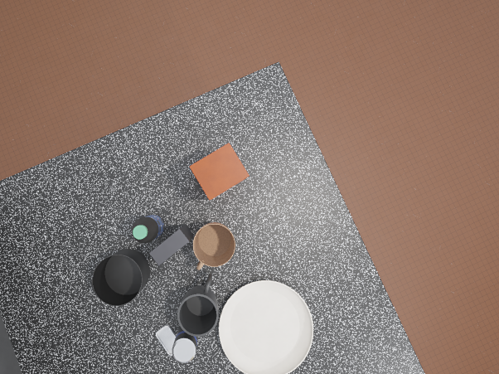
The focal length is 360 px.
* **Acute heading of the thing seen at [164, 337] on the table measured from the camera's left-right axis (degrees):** 54 deg
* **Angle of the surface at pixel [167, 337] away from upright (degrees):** 89 deg
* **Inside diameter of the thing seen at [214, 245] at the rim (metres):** 0.10 metres
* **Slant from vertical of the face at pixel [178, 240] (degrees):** 90 deg
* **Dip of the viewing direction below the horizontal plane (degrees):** 85 deg
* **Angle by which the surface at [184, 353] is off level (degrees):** 0 deg
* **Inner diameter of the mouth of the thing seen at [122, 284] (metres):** 0.12 metres
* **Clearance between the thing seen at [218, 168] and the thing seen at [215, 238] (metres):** 0.06 metres
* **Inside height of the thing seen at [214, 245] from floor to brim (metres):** 0.11 metres
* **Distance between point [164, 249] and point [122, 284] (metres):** 0.22 metres
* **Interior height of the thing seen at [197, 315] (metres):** 0.11 metres
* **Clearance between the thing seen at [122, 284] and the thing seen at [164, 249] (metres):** 0.05 metres
